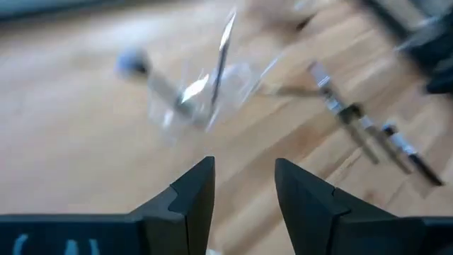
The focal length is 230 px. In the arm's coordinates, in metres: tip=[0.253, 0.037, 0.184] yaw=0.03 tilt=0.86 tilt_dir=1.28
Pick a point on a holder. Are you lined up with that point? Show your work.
Holder: pixel (205, 95)
Going straight down, the gripper lands at: (181, 212)
Offset right in the image ≈ 0.020 m
Offset up in the image ≈ 0.166 m
Image right, in the arm's axes = (cos(yaw), sin(yaw)) = (cos(0.03), sin(0.03)) = (1.000, 0.030)
Image up, in the arm's axes = (-sin(yaw), cos(yaw)) = (-0.030, 1.000)
Move = offset right * image right + offset up * image up = 0.020 * (1.000, 0.030) + 0.166 * (-0.030, 1.000) = (0.015, 0.167) m
Target = tip + move = (0.253, 0.037) + (0.015, 0.167) = (0.268, 0.204) m
Distance to move = sqrt(0.015^2 + 0.167^2) = 0.168 m
Lined up (within 0.02 m)? 0.168 >= 0.02, so no
